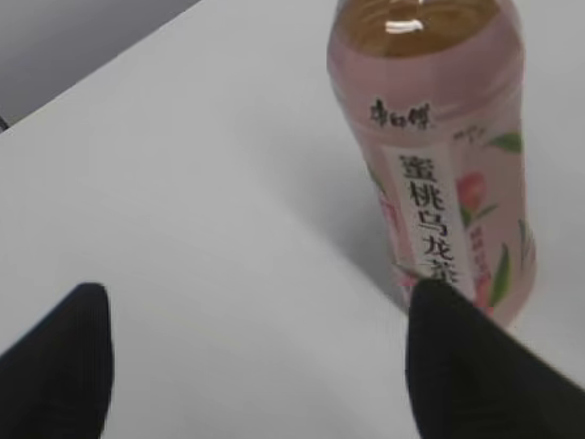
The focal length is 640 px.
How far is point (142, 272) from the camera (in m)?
0.39
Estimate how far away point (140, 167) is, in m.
0.45
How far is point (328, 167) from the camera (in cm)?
39.2
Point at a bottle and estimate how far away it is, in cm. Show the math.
Location: (427, 50)
Edge pixels: (336, 92), (521, 82)
Size in the image = √((521 - 336)² + (92 - 82)²) = 185 px
Physical size ≈ 5.8 cm
Depth = focal length · physical size / size in the image = 640 · 5.8 / 185 = 20.1 cm
